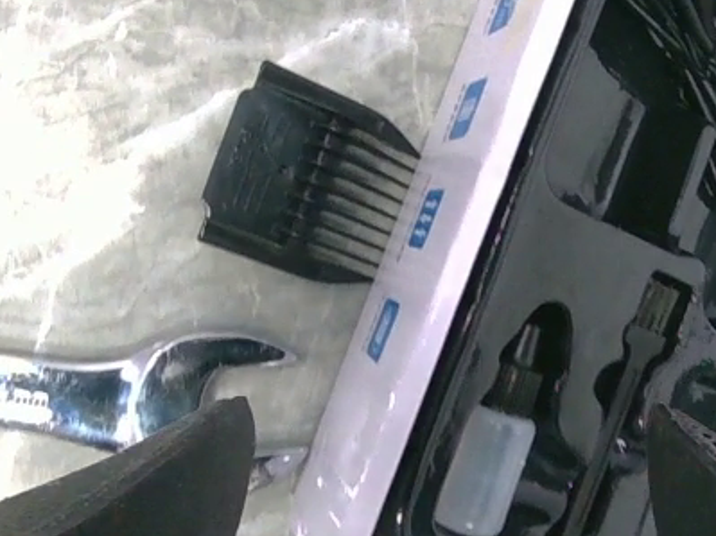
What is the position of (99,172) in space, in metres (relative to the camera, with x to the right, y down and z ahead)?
(-0.064, -0.024, 0.210)

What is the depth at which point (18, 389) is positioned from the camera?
20.6 cm

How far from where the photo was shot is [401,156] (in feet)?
0.729

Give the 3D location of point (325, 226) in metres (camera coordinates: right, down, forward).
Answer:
(-0.008, -0.011, 0.217)

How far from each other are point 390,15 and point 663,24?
0.075 m

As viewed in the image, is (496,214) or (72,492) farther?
(496,214)

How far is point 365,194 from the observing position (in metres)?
0.220

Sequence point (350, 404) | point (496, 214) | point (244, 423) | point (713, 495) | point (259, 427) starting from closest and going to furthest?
point (713, 495) < point (244, 423) < point (496, 214) < point (350, 404) < point (259, 427)

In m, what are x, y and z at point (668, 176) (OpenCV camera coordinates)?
(0.088, -0.026, 0.211)

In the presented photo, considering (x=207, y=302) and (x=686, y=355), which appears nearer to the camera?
(x=686, y=355)

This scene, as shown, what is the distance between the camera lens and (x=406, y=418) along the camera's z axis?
170mm

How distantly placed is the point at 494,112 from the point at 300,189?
61 millimetres

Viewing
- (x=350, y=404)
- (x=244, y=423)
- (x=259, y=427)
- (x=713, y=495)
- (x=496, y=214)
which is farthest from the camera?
(x=259, y=427)

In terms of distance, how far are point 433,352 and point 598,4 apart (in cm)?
8.7

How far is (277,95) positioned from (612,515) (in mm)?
139

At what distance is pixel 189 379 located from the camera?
21.1cm

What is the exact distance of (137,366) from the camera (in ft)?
0.693

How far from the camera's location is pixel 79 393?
0.209 metres

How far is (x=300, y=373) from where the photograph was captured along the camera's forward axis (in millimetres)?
226

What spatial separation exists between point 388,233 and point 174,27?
76mm

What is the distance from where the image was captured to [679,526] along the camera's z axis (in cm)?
11.5

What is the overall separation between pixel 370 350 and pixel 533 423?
4.7cm
